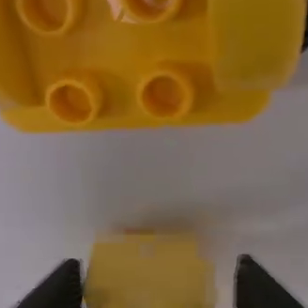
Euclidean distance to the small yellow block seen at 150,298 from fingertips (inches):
0.5
